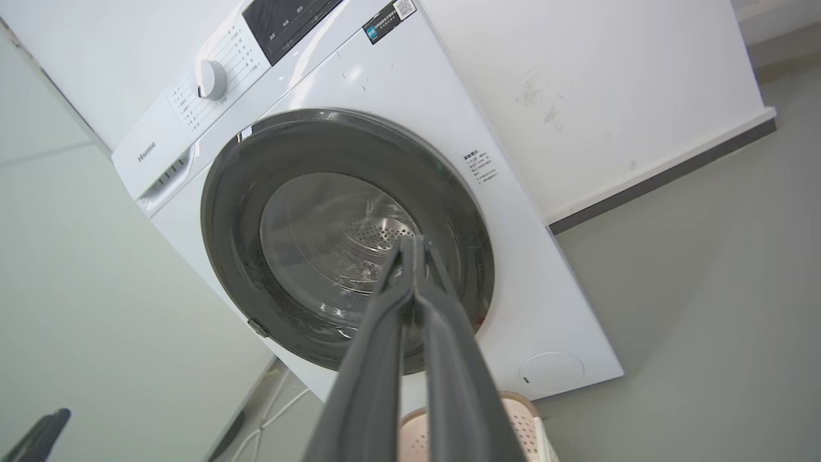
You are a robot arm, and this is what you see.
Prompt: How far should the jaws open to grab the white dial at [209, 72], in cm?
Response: 4.5 cm

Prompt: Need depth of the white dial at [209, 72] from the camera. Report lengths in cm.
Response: 44.2 cm

